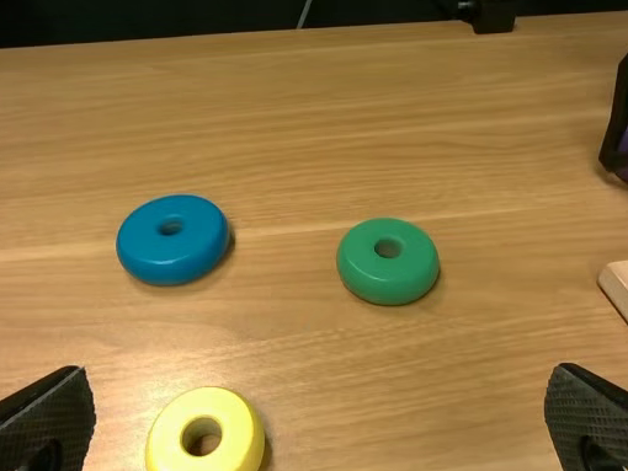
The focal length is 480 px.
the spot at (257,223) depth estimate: 31.8 cm
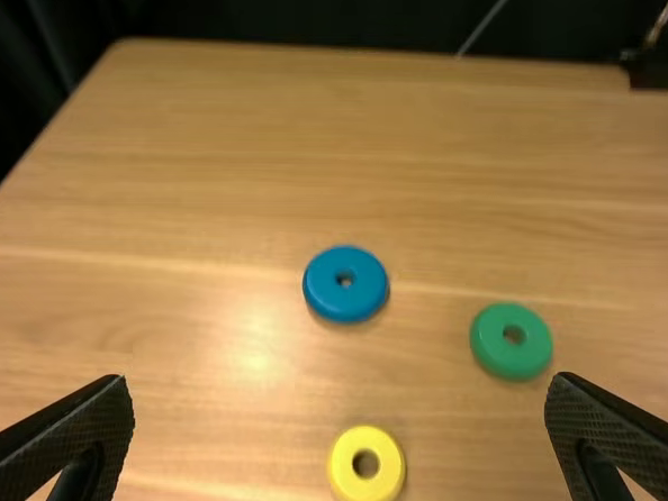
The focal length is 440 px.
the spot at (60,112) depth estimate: 50.4 cm
